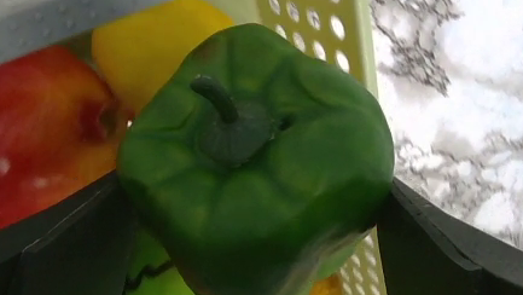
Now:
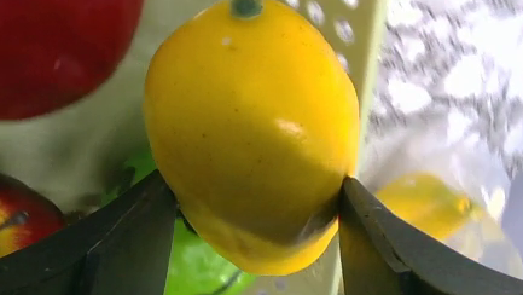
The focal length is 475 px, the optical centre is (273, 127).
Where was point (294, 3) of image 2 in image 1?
hidden
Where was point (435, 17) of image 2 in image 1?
[458, 161]
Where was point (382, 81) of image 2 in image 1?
hidden
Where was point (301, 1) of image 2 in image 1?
hidden
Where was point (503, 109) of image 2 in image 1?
out of view
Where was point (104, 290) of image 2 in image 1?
on the gripper
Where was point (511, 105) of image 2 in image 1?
out of view
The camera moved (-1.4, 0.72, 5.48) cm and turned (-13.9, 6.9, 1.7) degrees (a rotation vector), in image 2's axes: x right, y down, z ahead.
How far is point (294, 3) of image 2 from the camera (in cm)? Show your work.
Same point in image 1: hidden, so can't triangulate
Estimated depth ≈ 18.8 cm
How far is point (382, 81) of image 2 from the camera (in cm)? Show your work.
Same point in image 1: hidden, so can't triangulate
Estimated depth ≈ 34.3 cm
